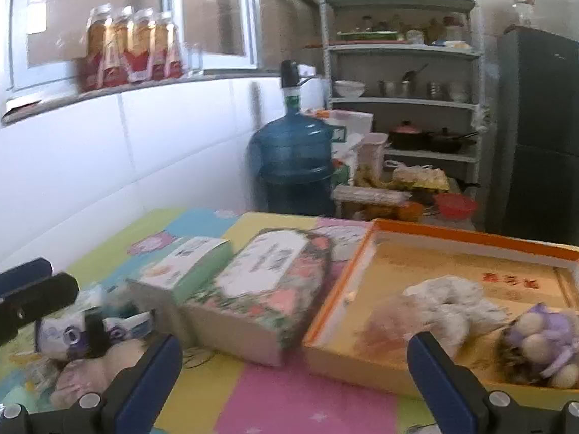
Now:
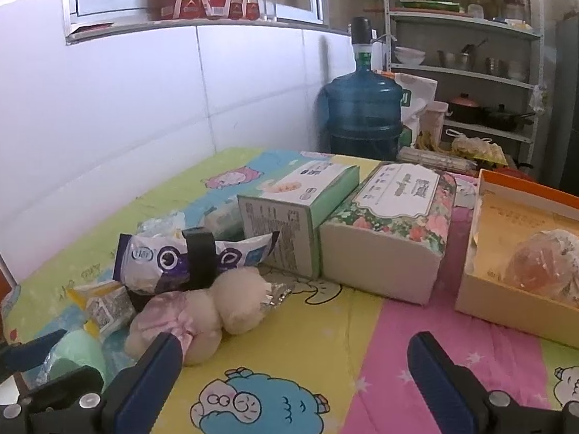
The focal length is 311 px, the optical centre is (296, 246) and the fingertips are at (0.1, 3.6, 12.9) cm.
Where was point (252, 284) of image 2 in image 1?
[133, 354]
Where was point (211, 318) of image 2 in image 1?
[103, 381]
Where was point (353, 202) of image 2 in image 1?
[213, 281]
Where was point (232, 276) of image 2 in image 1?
[119, 348]
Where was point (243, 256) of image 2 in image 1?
[128, 331]
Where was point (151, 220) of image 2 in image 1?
[79, 291]
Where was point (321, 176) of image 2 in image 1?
[190, 257]
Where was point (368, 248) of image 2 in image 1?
[218, 324]
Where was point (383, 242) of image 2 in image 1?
[226, 321]
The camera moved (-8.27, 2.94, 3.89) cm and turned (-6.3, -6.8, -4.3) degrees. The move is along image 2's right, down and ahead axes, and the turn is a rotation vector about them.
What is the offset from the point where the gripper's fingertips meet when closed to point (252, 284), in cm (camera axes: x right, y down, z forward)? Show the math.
Same point in image 1: (133, 354)
Lens distortion: too large to triangulate
Depth by eye: about 19.4 cm
Right of the camera = (x - centre x) * depth / focal length = (252 - 296) * 19.4 / 311 = -2.7 cm
Down from the camera = (y - centre y) * depth / focal length = (284 - 246) * 19.4 / 311 = 2.4 cm
Offset = (right, down, depth) - fingertips = (-2.7, 2.4, 19.4) - (0.1, 3.6, 12.9) = (-2.8, -1.2, 6.5) cm
Between the fingers? no
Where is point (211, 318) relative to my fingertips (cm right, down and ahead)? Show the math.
Same point in image 1: (103, 381)
Lens distortion: too large to triangulate
Depth by eye: about 18.1 cm
Right of the camera: about -5.2 cm
Down from the camera: about 4.4 cm
Offset = (right, down, depth) - fingertips = (-5.2, 4.4, 18.1) - (0.1, 3.6, 12.9) = (-5.3, 0.8, 5.2) cm
Between the fingers? no
